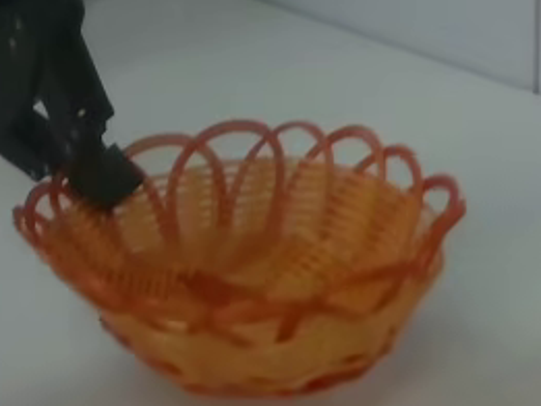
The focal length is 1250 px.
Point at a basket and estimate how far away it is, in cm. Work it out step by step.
Location: (270, 264)
Edge pixels: (39, 251), (442, 266)
Apparent size = √((442 − 39)² + (266 − 251)²) = 403 px
Real size ≈ 13.8 cm
Distance from the camera = focal length × real size ÷ apparent size = 1250 × 13.8 ÷ 403 = 42.8 cm
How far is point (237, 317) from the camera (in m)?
0.383
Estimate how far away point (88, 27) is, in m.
0.900
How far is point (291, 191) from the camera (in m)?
0.473
